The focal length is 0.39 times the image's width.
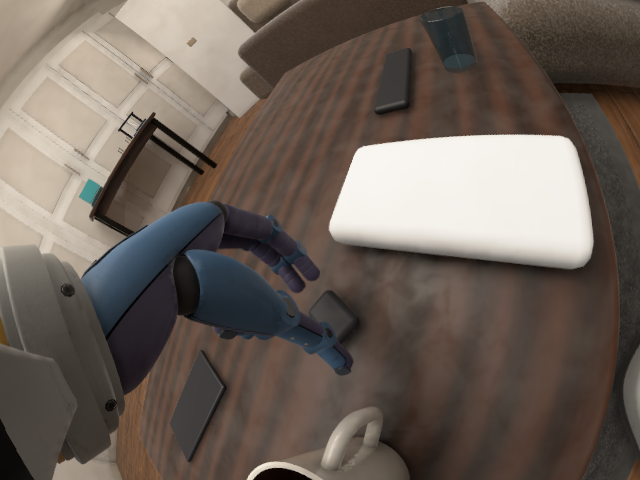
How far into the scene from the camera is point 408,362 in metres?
0.171

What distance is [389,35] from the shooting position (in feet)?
1.465

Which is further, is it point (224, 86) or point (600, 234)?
point (224, 86)

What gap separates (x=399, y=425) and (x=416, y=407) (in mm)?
20

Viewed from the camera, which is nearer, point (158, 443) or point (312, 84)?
point (158, 443)

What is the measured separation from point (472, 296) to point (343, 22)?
5.657ft

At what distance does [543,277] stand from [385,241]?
0.136 m

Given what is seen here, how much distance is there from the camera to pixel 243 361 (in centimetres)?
27.1

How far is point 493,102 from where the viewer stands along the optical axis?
21.5cm

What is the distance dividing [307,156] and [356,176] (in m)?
0.163

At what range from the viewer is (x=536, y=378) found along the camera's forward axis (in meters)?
0.106

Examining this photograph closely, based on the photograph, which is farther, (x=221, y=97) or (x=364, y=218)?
(x=221, y=97)

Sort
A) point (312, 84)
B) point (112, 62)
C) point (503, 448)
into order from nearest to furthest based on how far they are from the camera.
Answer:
point (503, 448) → point (312, 84) → point (112, 62)

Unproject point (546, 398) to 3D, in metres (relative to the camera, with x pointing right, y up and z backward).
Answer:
(0.155, -0.108, -0.094)

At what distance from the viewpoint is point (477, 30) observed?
0.281 metres

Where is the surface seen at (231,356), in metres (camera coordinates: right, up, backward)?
(-0.116, -0.152, -0.287)

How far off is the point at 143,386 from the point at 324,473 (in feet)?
6.955

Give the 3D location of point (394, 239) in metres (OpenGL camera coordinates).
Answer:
(0.060, 0.000, -0.196)

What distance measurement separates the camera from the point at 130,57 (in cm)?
155.2

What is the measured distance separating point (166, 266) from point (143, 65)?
3056 millimetres

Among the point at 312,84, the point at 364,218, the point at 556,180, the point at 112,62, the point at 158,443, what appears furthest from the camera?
the point at 112,62

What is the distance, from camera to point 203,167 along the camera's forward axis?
241.7 cm

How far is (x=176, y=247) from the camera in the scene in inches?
3.13
